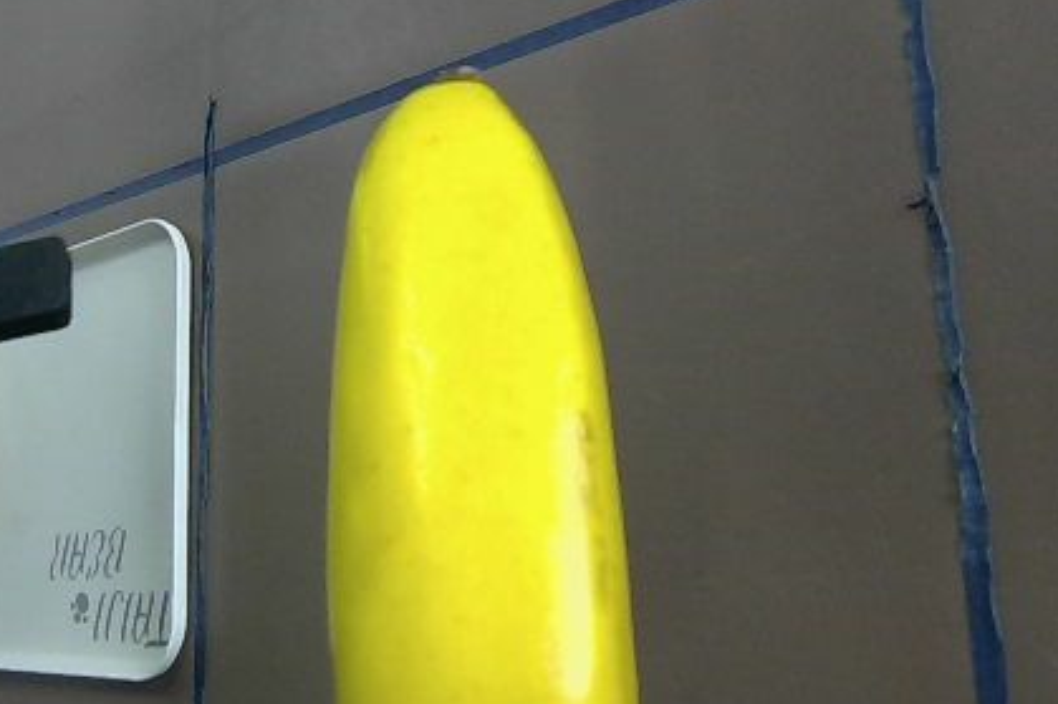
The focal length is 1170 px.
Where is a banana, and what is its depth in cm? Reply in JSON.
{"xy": [478, 553], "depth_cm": 13.7}
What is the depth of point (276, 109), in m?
0.658
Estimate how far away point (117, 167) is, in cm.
76.1
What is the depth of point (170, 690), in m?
0.649
